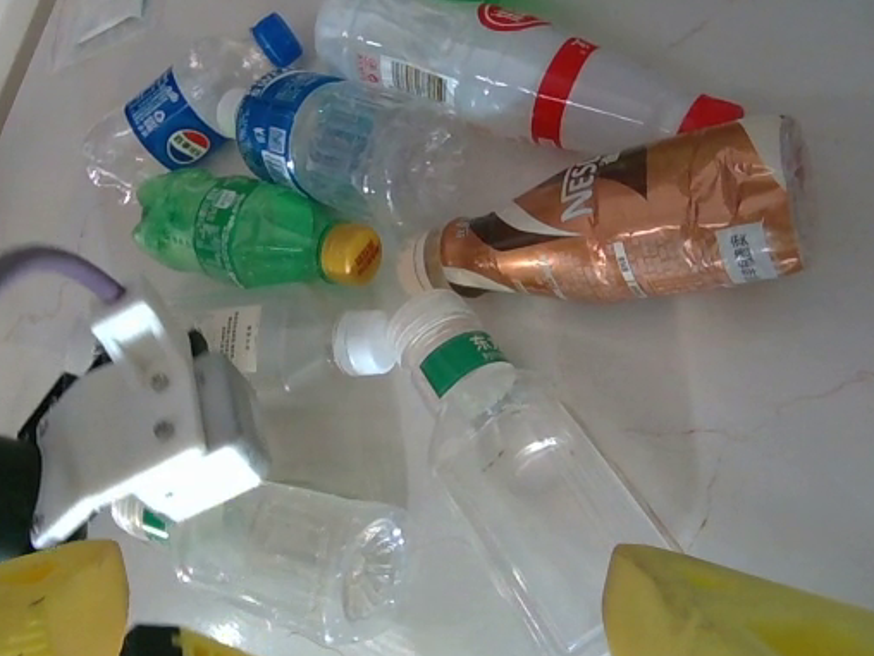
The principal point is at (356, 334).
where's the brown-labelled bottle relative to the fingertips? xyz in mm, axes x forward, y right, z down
[143, 91, -70]
